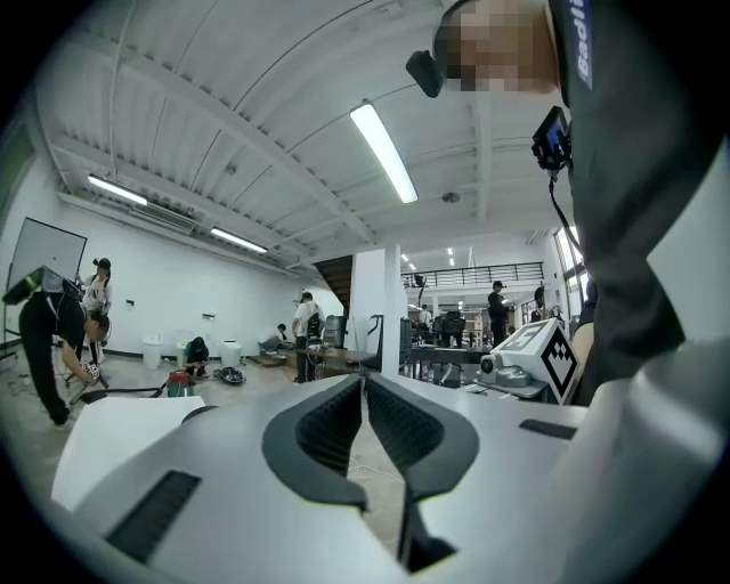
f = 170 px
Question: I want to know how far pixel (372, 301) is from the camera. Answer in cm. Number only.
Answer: 384.9

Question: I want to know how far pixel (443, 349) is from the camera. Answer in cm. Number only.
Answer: 209.0

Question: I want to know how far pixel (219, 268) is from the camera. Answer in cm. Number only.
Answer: 352.2

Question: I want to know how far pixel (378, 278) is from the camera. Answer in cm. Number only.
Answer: 400.7

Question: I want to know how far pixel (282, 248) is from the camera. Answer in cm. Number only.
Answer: 393.3

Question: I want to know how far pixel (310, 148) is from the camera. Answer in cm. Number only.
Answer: 153.6

